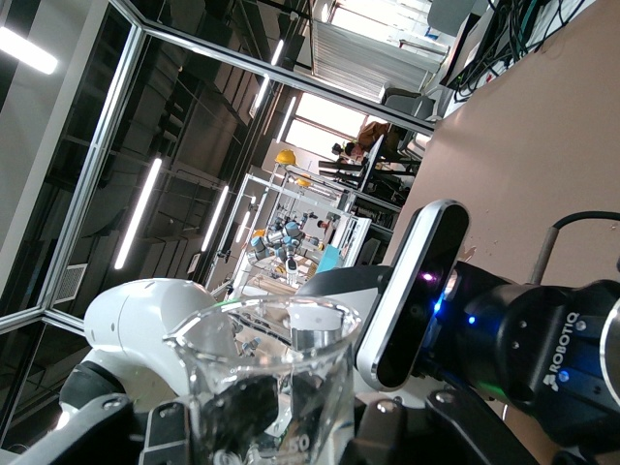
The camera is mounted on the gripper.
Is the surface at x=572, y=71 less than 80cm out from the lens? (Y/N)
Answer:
Y
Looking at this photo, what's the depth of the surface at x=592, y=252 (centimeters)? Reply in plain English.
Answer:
I'd estimate 37.9cm.
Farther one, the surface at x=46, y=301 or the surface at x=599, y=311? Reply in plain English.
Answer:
The surface at x=46, y=301 lies farther out.
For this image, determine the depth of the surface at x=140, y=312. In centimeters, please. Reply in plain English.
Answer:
Estimated at 40.3cm.
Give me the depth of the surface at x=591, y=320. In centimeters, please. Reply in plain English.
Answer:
16.2cm.
